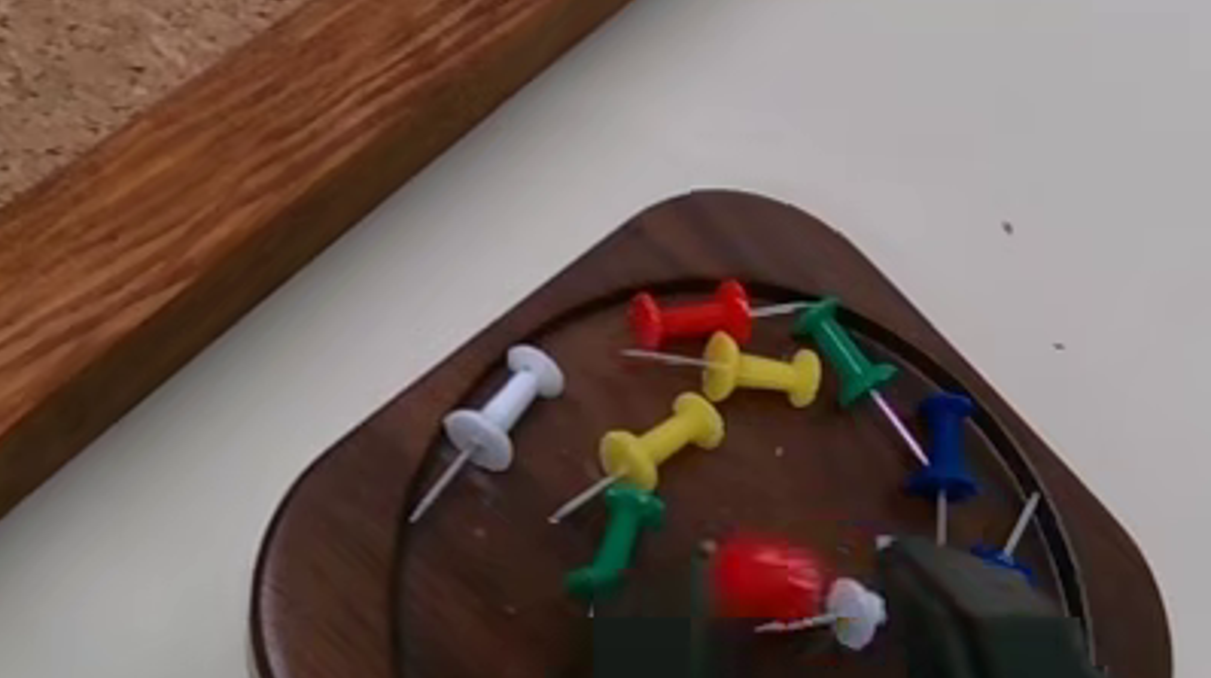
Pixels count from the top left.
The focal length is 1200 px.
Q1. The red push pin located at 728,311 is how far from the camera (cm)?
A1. 14.6

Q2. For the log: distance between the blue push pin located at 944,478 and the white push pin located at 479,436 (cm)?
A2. 5.8

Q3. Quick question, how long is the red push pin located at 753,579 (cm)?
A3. 1.3

